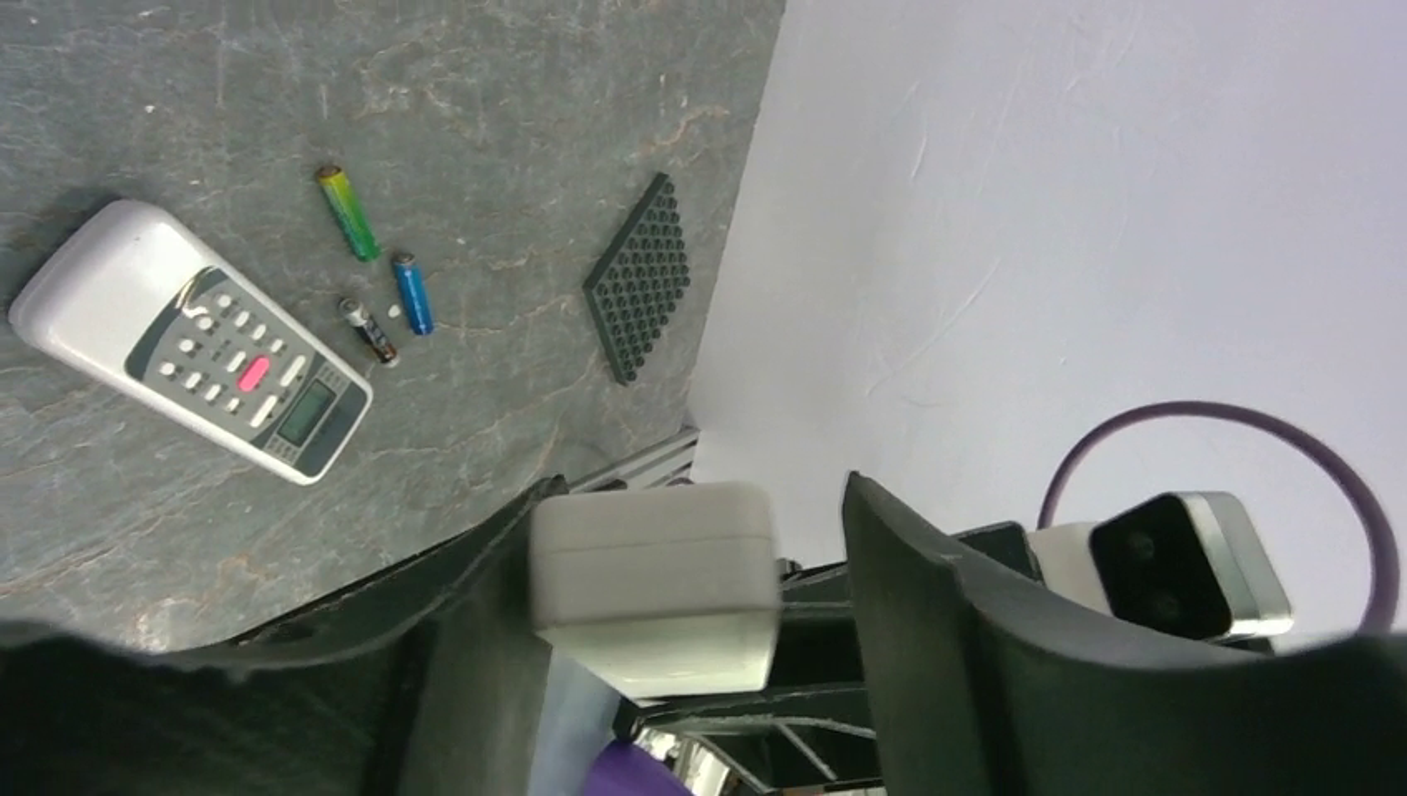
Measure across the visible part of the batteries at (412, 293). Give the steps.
Actual span ~ 4.3 cm
Edges: (402, 255), (424, 335)
Span in pixels = sqrt((424 - 402)**2 + (335 - 255)**2) = 83 px
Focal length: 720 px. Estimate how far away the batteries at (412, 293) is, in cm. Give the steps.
Distance = focal length * actual span / span in pixels = 720 * 4.3 / 83 = 37.3 cm
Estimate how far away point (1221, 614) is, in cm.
19.4
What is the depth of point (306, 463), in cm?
30.6
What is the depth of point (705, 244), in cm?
71.7
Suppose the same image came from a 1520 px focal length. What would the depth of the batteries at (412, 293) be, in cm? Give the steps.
Distance = focal length * actual span / span in pixels = 1520 * 4.3 / 83 = 78.7 cm
